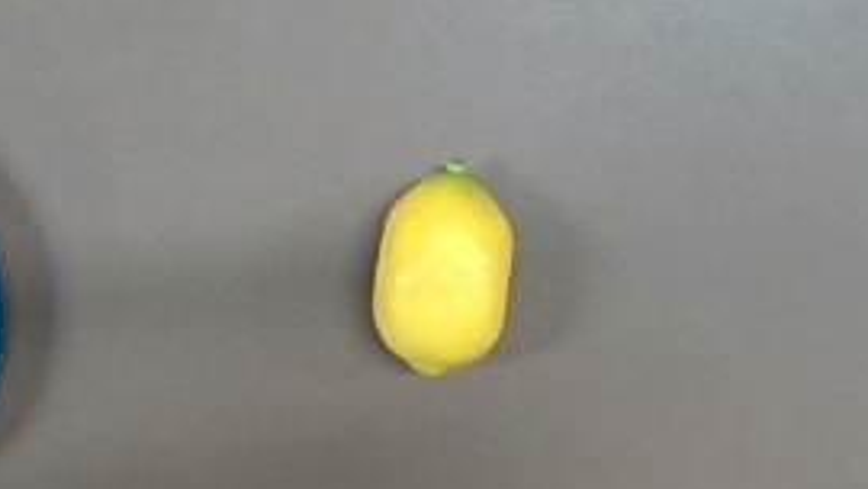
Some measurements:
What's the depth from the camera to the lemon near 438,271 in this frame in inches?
20.2 in
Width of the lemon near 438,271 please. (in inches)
2.3 in
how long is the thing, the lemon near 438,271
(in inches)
3.6 in
